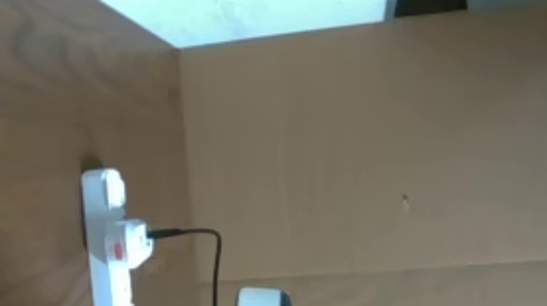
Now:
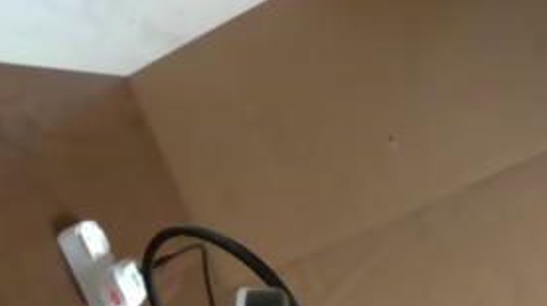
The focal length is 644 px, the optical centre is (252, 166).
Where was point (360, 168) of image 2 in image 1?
[366, 214]
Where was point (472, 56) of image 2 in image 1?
[508, 149]
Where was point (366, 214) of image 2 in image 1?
[356, 259]
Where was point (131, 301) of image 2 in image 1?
[131, 259]
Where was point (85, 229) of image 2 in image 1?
[110, 177]
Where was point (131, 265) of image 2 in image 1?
[142, 226]
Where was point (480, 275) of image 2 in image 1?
out of view
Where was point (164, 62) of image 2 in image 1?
[219, 48]
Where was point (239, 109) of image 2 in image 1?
[273, 118]
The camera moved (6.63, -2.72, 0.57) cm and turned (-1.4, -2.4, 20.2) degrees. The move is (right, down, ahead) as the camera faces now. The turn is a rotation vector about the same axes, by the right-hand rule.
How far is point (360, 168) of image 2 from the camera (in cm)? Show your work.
In image 1: (366, 214)
Lens distortion: small
With the camera's turn undone = (366, 214) rotated by (1.4, 2.4, -20.2) degrees = (400, 152)
Disparity in x = 400 - 360 = 40 px
Pixels from centre = 400 - 252 = 148 px
Depth = (focal length * move right - pixels from centre * move ahead) / disparity = (644 * 6.63 - 148 * 0.57) / 40 = (4269.72 - 84.36) / 40 = 4185.36 / 40 = 104.6 cm
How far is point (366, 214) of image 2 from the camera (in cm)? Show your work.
In image 1: (356, 259)
Lens distortion: small
With the camera's turn undone = (356, 259) rotated by (1.4, 2.4, -20.2) degrees = (406, 197)
Disparity in x = 406 - 366 = 40 px
Pixels from centre = 406 - 252 = 154 px
Depth = (focal length * move right - pixels from centre * move ahead) / disparity = (644 * 6.63 - 154 * 0.57) / 40 = (4269.72 - 87.78) / 40 = 4181.94 / 40 = 104.5 cm
